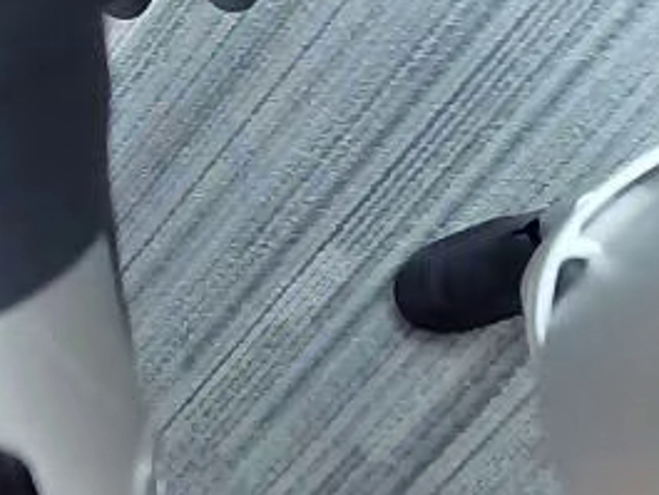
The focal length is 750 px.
Pixel (190, 491) sits 63.0 centimeters from the camera.
Pixel (100, 252) sits 6.3 centimeters from the camera.
Pixel (227, 128) sits 63.0 centimeters from the camera.
Pixel (349, 317) sits 61.5 centimeters from the camera.
Pixel (518, 473) sits 59.8 centimeters from the camera.
Pixel (503, 483) sits 60.0 centimeters from the camera.
In this image, the depth of pixel (232, 78) is roughly 63.0 centimeters.
The straight-line distance between pixel (100, 252) and pixel (349, 317) is 55.6 centimeters.
